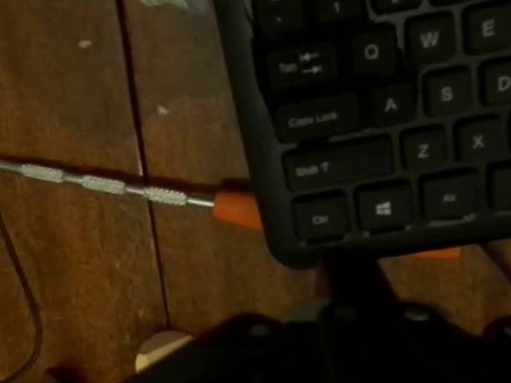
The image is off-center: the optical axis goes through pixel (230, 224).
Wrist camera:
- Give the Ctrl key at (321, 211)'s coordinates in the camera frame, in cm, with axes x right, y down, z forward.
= (3.4, -0.5, 23.1)
